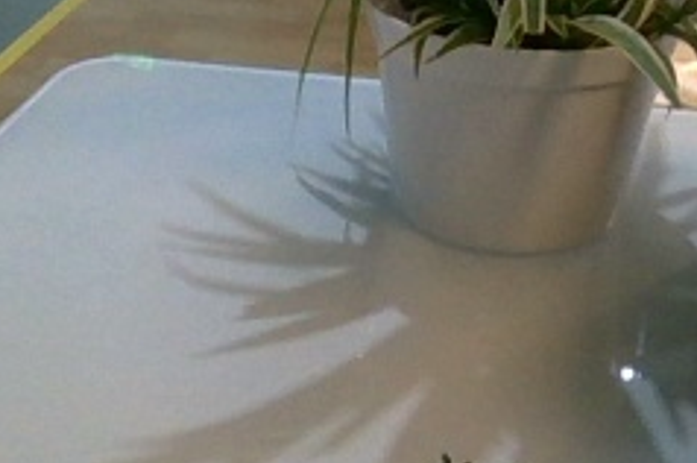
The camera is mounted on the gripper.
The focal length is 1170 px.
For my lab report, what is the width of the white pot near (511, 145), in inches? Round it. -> 5
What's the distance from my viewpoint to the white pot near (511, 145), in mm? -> 625
